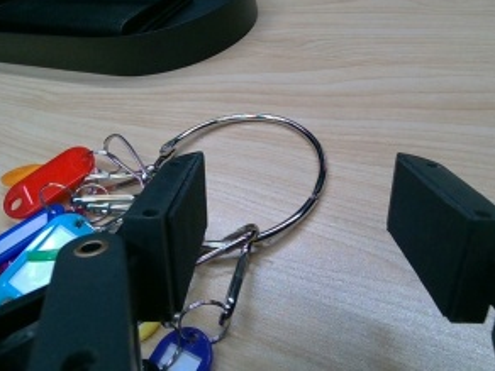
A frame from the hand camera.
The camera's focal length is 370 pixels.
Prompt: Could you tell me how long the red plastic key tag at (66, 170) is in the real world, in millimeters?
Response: approx. 48 mm

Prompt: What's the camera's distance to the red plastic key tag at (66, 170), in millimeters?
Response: approx. 178 mm

